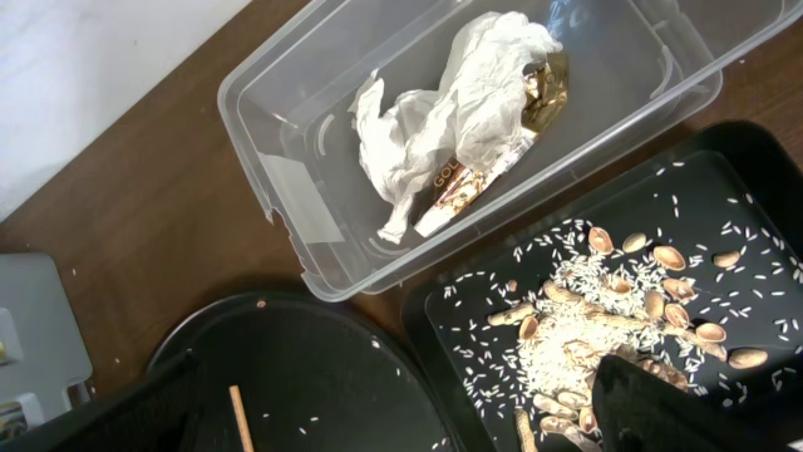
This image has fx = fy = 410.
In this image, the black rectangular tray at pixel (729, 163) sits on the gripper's right.
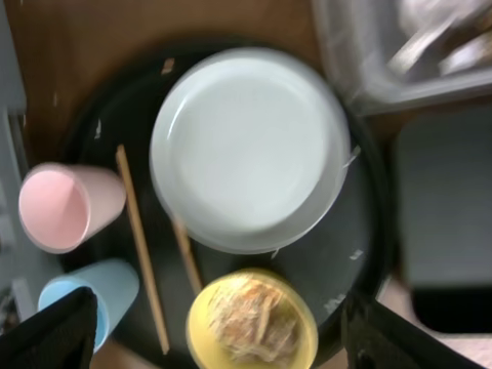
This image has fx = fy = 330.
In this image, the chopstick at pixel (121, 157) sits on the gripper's left.
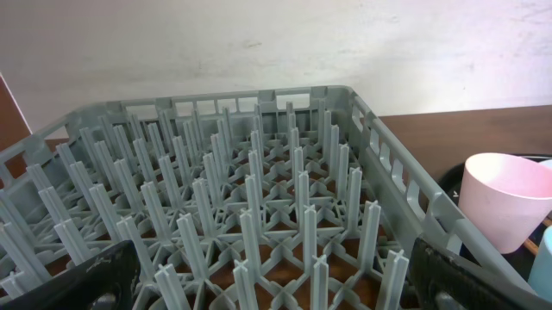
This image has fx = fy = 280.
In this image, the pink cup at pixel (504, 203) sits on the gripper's right.
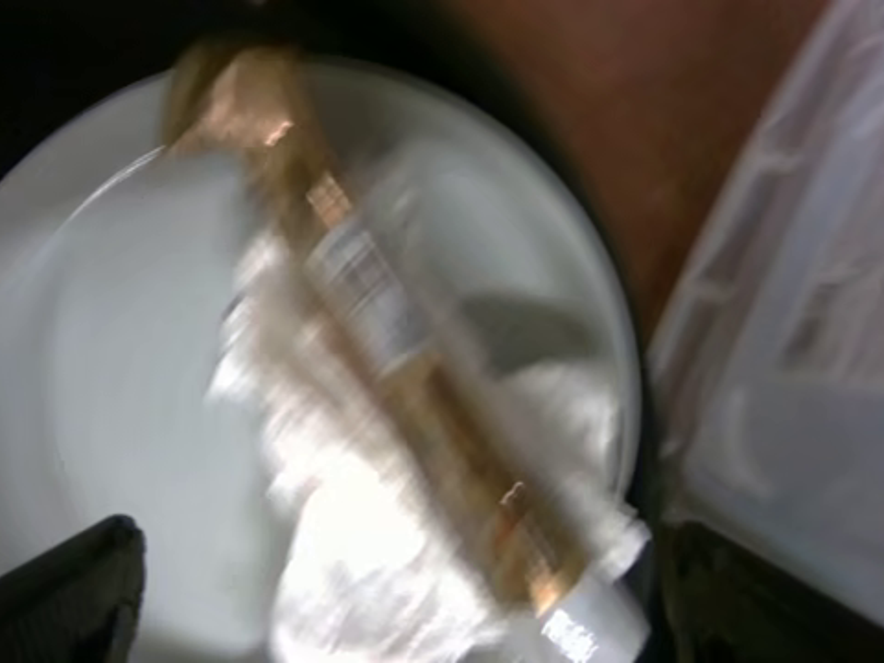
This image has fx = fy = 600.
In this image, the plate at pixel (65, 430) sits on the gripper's left.
